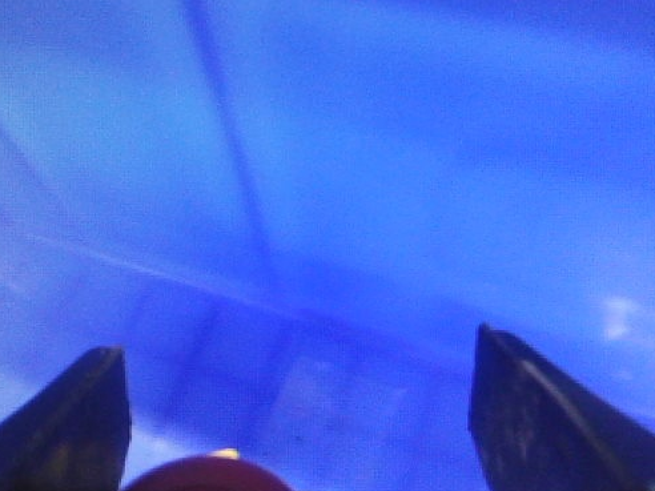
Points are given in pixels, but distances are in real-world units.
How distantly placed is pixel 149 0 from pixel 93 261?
119 millimetres

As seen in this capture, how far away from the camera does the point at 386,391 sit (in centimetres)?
18.0

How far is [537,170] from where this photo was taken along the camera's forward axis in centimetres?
10.0

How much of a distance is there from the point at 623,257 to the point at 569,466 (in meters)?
0.04

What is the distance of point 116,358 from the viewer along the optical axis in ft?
0.35

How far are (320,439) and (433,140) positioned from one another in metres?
0.10

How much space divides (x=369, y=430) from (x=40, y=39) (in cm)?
12.3

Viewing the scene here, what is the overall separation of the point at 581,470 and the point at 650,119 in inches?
1.73

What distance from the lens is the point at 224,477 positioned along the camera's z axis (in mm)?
100

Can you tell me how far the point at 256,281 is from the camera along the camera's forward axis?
6.84 inches

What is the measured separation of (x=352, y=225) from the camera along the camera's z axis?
0.13 metres

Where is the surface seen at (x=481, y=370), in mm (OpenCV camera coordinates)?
(26, 21, 114)

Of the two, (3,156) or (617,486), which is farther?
(3,156)

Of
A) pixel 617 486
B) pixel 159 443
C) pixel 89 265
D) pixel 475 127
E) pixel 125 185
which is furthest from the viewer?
pixel 89 265

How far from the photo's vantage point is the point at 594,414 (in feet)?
0.29

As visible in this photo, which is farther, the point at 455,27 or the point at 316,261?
the point at 316,261

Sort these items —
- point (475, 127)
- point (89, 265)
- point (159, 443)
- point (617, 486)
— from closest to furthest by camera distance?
point (617, 486) < point (475, 127) < point (159, 443) < point (89, 265)

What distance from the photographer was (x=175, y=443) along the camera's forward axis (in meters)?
0.18

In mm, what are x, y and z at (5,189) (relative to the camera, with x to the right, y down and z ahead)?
(-89, -15, 177)

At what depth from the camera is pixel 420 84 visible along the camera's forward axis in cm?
9.2

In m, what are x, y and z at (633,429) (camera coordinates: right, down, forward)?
(0.038, 0.023, 0.086)

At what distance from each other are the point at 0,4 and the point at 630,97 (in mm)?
99

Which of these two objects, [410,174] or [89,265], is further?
[89,265]
